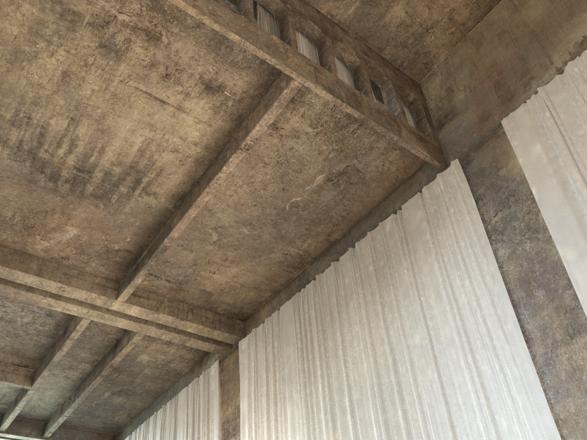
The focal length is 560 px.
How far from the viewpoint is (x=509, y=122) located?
973 cm

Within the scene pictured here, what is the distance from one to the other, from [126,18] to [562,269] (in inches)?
295

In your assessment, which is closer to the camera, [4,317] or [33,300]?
[33,300]

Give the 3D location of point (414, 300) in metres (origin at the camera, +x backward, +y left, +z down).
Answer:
(-9.94, -2.20, 1.46)

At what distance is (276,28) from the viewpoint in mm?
10434

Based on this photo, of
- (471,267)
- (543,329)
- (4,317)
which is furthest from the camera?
(4,317)

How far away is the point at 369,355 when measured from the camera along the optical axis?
10.3 meters

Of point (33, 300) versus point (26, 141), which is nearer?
point (26, 141)

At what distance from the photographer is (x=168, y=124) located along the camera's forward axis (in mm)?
10343

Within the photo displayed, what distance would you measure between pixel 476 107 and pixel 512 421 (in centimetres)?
600

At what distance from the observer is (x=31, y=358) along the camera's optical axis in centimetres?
1595

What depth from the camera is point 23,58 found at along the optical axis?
925 cm

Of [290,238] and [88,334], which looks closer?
[290,238]

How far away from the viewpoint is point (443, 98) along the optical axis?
1178 cm

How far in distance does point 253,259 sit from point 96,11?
6.37m

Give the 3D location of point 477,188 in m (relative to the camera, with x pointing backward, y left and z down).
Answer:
(-9.99, -3.28, -0.55)

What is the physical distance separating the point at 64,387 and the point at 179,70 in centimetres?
1226

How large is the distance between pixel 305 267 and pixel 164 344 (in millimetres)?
5202

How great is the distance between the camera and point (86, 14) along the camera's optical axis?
8804 mm

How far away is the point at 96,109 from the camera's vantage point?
1000cm

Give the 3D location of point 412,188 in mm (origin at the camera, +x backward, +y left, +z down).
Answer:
(-11483, -2447, -630)

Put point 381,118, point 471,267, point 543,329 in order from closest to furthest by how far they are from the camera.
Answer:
point 543,329 → point 471,267 → point 381,118

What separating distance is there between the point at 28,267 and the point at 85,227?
1.69m
